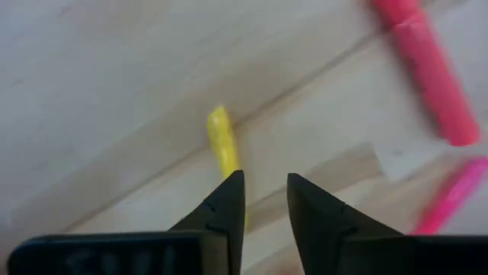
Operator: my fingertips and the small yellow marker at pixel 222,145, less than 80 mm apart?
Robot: Yes
